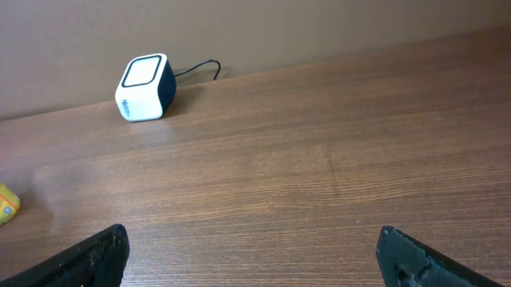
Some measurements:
Camera view: the white barcode scanner located at column 146, row 88 left or right of the gripper?
=> Left
Robot, how far forward along the tool axis is the white barcode scanner located at column 146, row 88 from your fingertips? (in millimeters)
=> 392 mm
